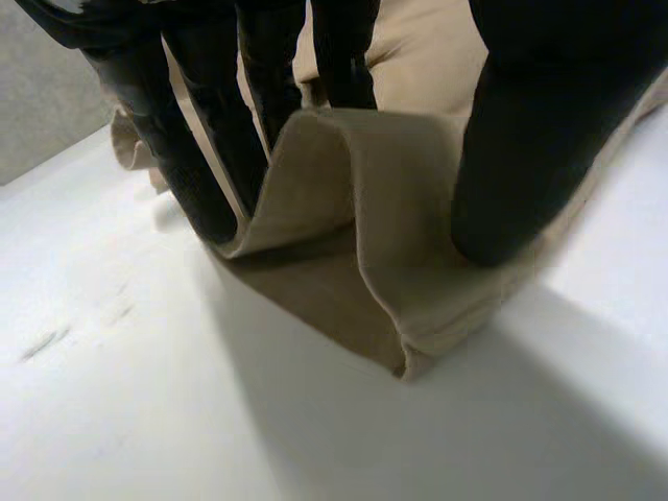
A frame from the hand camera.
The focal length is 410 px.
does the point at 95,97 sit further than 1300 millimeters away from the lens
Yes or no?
No

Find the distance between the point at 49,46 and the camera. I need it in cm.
59.5 centimeters

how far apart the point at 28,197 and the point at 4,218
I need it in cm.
4.1 centimeters

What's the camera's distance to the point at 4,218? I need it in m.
0.523 meters

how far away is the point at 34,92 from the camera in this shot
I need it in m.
0.610 meters

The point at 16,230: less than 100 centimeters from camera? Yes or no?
Yes

